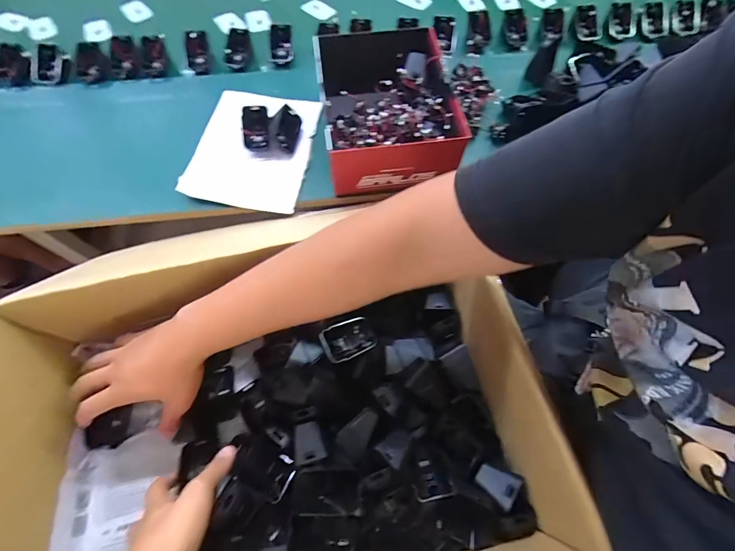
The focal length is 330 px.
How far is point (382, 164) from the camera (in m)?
0.471
